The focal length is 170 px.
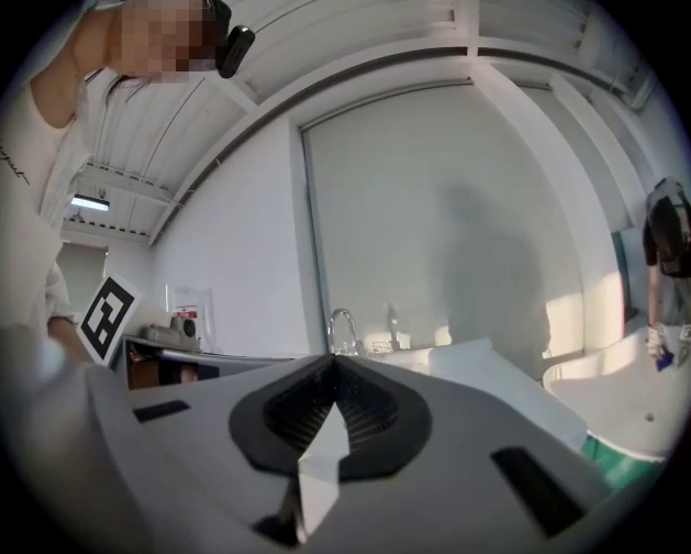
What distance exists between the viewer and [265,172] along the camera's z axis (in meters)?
0.966

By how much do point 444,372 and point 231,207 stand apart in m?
1.607

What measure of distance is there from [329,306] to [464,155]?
44.38 inches

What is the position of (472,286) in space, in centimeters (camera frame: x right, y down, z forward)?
(57.4, 4.2, 64.4)

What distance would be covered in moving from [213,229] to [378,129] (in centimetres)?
147.0

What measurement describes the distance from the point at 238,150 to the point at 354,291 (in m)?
1.639

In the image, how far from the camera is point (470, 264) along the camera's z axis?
2.145ft

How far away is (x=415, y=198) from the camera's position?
2.508ft

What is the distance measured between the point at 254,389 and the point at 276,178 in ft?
3.815

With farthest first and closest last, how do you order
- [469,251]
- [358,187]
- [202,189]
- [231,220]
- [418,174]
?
[202,189], [231,220], [358,187], [418,174], [469,251]

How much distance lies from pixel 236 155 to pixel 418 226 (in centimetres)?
164.1

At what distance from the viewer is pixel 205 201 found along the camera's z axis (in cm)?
126.9

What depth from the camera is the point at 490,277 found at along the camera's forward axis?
0.617 meters

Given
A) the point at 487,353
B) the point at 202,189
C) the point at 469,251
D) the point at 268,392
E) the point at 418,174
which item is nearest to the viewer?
the point at 268,392

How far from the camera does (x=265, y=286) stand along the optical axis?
87.8cm

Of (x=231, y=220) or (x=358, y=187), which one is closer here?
(x=358, y=187)

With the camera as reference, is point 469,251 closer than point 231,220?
Yes

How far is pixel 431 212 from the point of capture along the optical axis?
733 millimetres

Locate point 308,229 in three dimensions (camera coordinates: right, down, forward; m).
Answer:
(-0.225, -0.288, 0.966)

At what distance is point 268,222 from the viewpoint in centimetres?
90.6

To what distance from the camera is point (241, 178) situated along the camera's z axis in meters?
1.068

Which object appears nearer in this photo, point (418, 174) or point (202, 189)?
point (418, 174)

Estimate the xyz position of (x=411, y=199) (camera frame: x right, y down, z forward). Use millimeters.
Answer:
(337, -395, 771)
